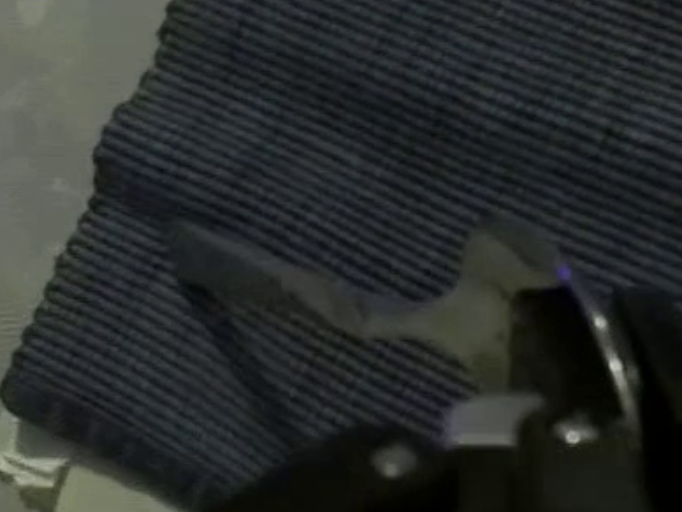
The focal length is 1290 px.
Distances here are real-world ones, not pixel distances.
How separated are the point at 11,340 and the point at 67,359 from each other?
2.1cm

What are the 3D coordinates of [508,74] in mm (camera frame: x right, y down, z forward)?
(36, -38, 271)

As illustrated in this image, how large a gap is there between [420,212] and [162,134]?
2.65 inches

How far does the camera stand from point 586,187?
0.262m

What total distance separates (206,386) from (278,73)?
0.238 ft

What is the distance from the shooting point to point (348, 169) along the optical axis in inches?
11.16

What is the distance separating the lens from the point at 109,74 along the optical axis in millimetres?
316

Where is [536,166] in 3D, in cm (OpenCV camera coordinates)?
(4.1, -1.9, 26.6)

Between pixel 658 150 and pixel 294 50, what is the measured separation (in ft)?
0.283

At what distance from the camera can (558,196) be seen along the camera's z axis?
26.4 cm

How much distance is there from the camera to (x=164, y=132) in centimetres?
30.2

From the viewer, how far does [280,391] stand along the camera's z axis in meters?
0.281

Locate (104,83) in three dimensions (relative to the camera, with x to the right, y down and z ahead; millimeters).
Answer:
(-58, -42, 315)

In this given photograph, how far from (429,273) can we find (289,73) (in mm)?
58

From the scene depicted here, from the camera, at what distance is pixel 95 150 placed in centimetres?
30.7

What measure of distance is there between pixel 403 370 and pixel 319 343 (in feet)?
0.068

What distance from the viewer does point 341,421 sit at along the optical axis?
0.902 ft

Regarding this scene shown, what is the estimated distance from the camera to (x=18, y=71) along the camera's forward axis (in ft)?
1.071
